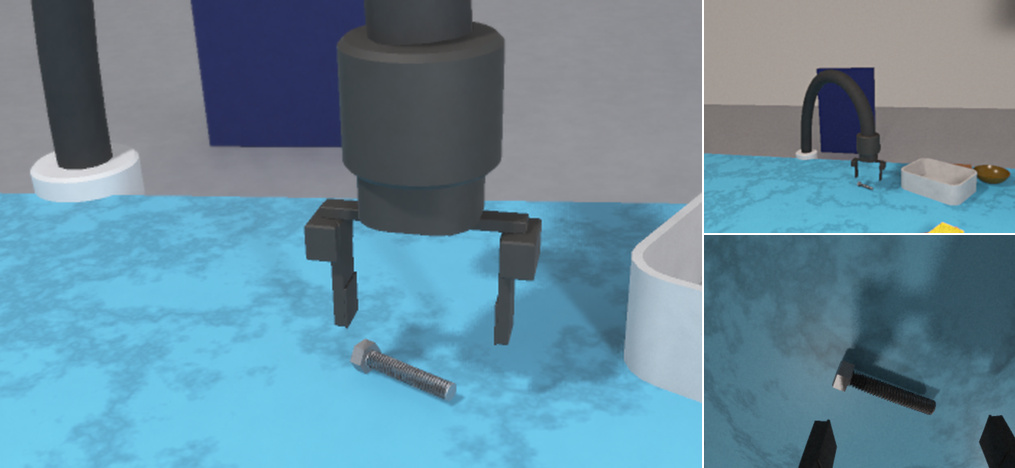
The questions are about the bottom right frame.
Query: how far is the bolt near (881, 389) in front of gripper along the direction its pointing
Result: Approximately 28 mm
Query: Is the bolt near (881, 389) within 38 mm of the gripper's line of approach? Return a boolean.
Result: True
